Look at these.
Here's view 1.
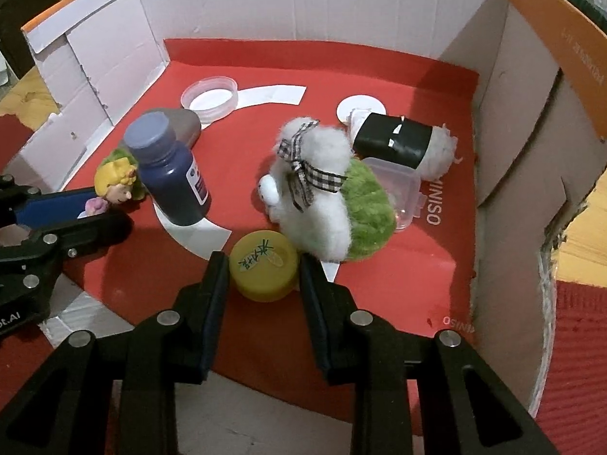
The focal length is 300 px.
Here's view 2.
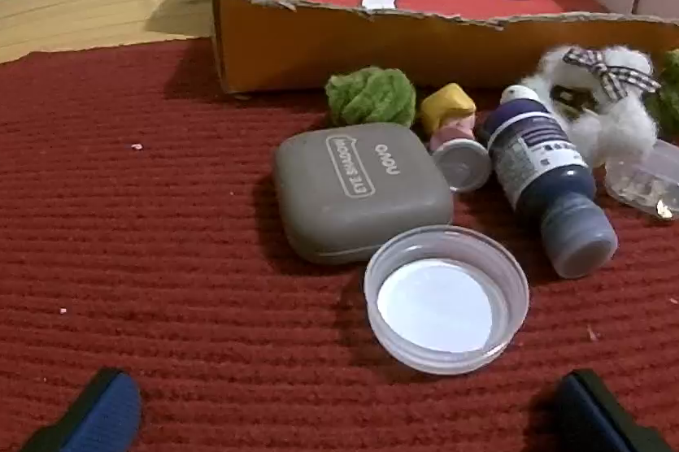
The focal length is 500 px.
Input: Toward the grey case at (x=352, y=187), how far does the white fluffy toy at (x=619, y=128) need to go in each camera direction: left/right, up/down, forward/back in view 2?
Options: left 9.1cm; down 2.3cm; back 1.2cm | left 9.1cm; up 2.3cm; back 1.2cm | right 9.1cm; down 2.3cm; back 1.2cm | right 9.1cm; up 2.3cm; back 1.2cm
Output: left 9.1cm; down 2.3cm; back 1.2cm
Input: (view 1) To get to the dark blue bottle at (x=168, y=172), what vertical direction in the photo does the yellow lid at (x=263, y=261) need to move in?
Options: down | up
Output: up
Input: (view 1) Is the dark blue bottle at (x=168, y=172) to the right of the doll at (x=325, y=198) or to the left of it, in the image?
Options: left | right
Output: left
